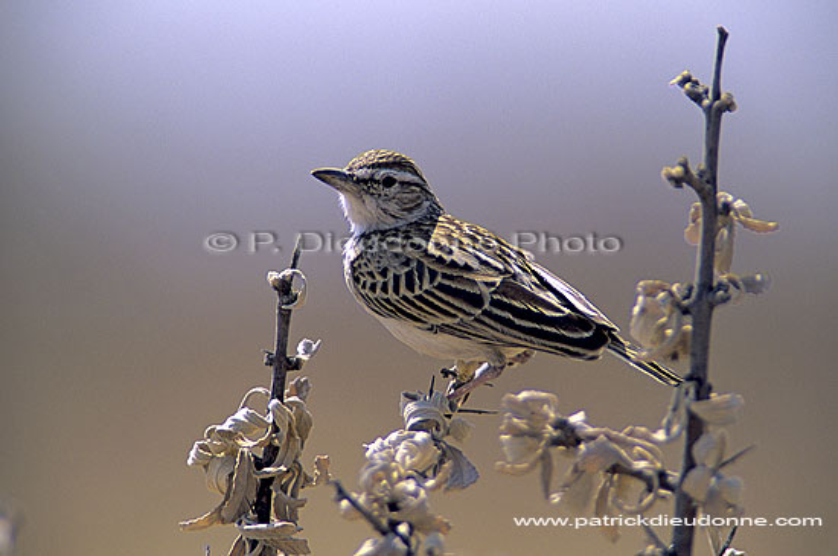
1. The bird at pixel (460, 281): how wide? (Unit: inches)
1.8 in
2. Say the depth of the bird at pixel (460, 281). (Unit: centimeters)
42.5 cm
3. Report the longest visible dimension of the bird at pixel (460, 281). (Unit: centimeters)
13.8 cm
